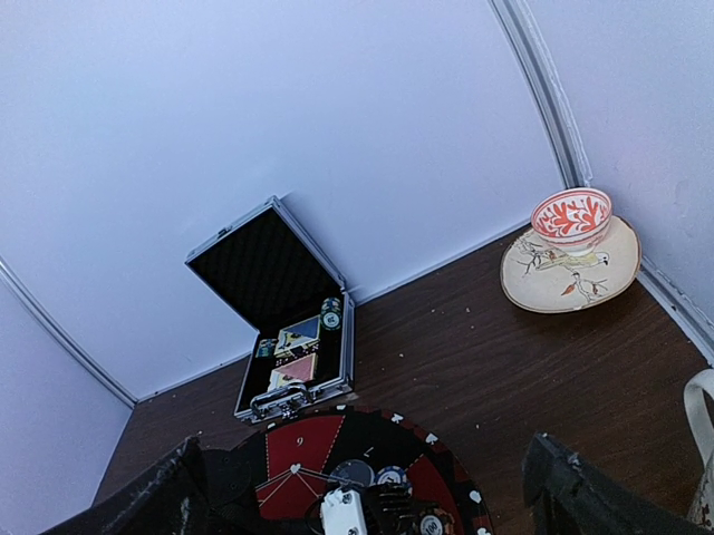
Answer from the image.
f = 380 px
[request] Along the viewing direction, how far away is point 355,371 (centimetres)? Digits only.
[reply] 54.1
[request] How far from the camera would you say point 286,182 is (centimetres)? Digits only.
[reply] 59.2
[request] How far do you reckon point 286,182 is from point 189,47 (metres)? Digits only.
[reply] 0.274
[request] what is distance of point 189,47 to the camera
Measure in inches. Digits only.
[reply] 18.6
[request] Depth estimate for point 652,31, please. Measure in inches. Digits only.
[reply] 8.5
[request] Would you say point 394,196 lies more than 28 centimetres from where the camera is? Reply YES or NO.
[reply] YES
